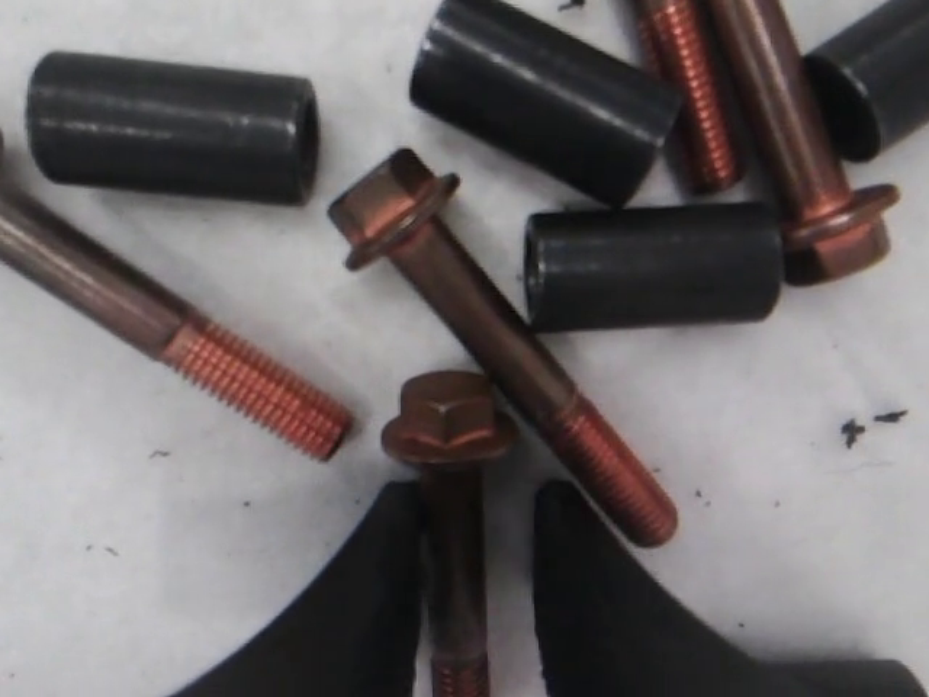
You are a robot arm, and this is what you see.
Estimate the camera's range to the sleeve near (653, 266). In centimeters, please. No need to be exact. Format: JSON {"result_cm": 11}
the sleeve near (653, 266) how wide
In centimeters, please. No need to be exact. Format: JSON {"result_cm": 2}
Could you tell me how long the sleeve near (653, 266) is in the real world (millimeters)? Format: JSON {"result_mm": 38}
